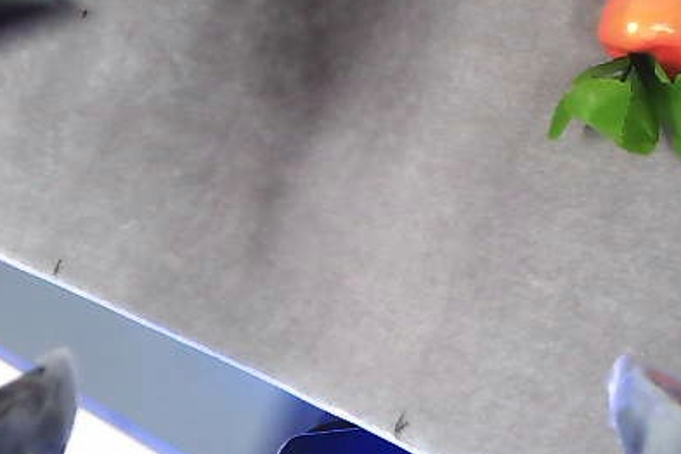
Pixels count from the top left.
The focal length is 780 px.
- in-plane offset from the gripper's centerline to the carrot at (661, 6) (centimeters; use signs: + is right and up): (+12, +4)
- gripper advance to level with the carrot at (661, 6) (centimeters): 19
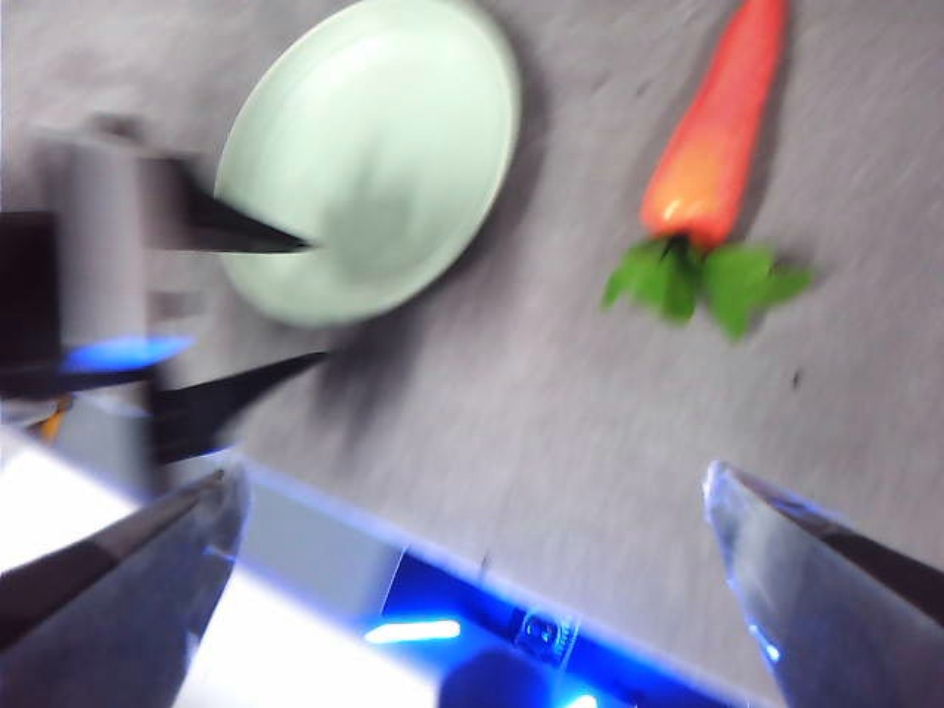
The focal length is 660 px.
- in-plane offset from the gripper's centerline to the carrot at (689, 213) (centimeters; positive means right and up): (+9, +2)
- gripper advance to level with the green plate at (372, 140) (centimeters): 32
